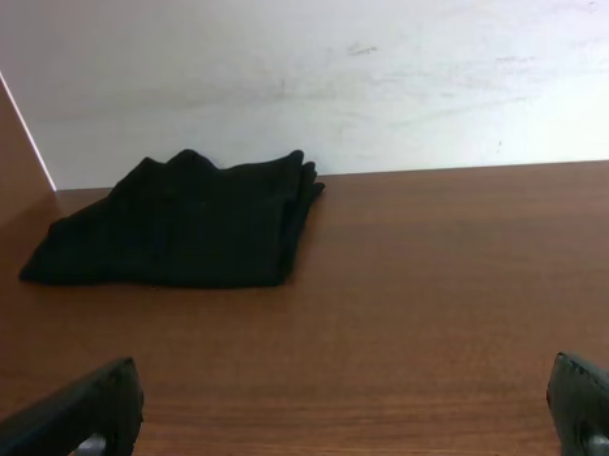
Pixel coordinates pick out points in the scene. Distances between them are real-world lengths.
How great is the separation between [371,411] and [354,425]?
0.051 feet

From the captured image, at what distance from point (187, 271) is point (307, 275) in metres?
0.119

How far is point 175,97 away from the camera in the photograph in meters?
0.626

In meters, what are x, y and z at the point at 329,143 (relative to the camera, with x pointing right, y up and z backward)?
(0.037, 0.122, -0.616)

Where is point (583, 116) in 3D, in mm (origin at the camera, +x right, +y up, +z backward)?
(375, 150, -530)

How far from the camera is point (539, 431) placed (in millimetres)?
247

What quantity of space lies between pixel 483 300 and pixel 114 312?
346 millimetres

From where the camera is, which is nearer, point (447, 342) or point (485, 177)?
point (447, 342)

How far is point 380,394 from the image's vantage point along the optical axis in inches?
11.51

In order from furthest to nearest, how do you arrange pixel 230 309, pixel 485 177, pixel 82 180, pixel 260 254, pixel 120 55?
pixel 82 180 → pixel 120 55 → pixel 485 177 → pixel 260 254 → pixel 230 309

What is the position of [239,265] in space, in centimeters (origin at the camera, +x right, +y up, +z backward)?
(-6.3, -3.7, -42.9)

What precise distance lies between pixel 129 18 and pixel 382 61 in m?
0.341

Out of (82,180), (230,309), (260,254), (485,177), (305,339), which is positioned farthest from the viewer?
(82,180)

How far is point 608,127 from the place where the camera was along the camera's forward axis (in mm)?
530

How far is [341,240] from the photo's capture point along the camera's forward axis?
477mm

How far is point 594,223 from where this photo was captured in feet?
1.400

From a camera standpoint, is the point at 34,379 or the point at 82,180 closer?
the point at 34,379

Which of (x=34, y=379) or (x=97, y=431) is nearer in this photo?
(x=97, y=431)

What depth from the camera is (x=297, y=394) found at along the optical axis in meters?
0.305

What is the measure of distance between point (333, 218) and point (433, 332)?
0.225 meters

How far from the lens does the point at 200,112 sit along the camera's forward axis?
2.066 ft

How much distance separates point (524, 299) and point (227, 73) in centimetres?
47.2

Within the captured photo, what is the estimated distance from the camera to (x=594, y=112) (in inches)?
20.70
